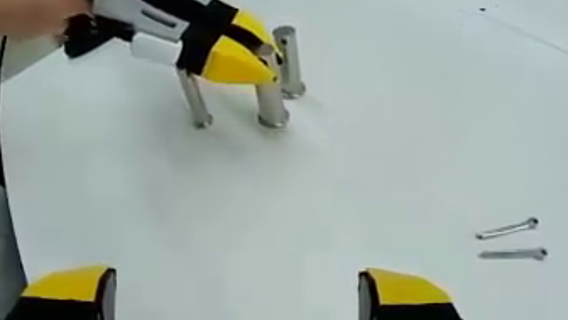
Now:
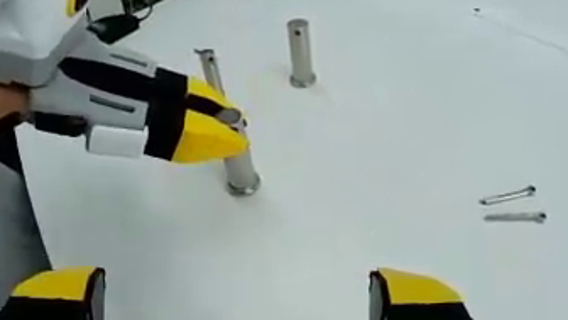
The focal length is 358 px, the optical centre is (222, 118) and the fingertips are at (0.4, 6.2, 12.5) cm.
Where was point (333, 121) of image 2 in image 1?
[324, 131]
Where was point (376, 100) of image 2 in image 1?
[370, 113]
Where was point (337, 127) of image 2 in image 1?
[326, 144]
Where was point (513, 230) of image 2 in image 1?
[511, 266]
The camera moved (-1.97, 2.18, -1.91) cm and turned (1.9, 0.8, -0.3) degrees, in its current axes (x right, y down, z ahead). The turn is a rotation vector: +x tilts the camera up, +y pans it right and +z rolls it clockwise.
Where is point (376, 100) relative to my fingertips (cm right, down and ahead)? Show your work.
Same point in image 1: (370, 113)
Lens distortion: small
Corrected for the turn = (370, 113) rotated by (-1.9, -0.8, 0.3) degrees = (364, 126)
Disparity in y = 126 - 100 = 26 px
Pixels from centre = 126 - 118 = 8 px
Depth = (focal length * move down - pixels from centre * move ahead) / disparity = (358 * 2.18 - 8 * (-1.91)) / 26 = (780.44 - (-15.28)) / 26 = 795.72 / 26 = 30.6 cm
Right of the camera: about 14.1 cm
Down from the camera: about -1.6 cm
From the fingertips = (right, down, depth) - fingertips = (14.1, -1.6, 30.6) - (0.4, 6.2, 12.5) = (13.7, -7.8, 18.1) cm
Between the fingers? no
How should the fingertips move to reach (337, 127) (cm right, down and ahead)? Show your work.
Same point in image 1: (326, 144)
Lens distortion: small
Corrected for the turn = (326, 144) rotated by (-1.9, -0.8, 0.3) degrees = (321, 156)
Disparity in y = 156 - 127 = 29 px
Pixels from centre = 156 - 118 = 38 px
Depth = (focal length * move down - pixels from centre * move ahead) / disparity = (358 * 2.18 - 38 * (-1.91)) / 29 = (780.44 - (-72.58)) / 29 = 853.02 / 29 = 29.4 cm
Right of the camera: about 9.8 cm
Down from the camera: about 0.8 cm
From the fingertips = (right, down, depth) - fingertips = (9.8, 0.8, 29.4) - (0.4, 6.2, 12.5) = (9.4, -5.4, 16.9) cm
Between the fingers? no
